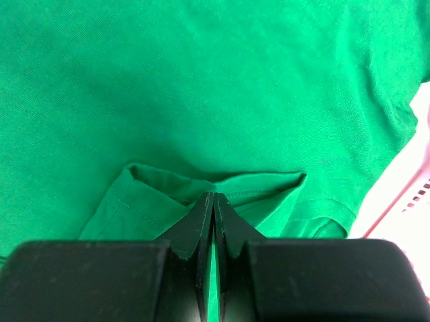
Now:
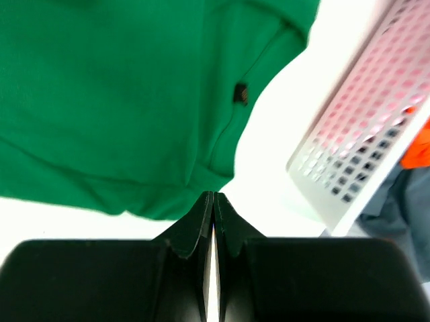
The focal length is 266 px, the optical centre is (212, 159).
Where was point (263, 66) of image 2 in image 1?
hidden
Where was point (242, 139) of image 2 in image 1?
hidden
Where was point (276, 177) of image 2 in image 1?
hidden
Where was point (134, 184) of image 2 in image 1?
out of view
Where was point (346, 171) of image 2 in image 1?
out of view
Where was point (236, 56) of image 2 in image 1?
hidden
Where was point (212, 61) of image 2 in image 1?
hidden
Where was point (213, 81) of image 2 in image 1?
hidden
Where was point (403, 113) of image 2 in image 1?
hidden
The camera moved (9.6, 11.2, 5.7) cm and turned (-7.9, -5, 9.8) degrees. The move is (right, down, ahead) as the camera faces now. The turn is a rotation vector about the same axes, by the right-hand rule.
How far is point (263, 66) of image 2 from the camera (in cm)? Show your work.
Match in image 1: hidden, so can't triangulate
Estimated depth ≈ 21.8 cm
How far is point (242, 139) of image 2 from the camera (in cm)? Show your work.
Match in image 1: hidden, so can't triangulate
Estimated depth ≈ 25.2 cm
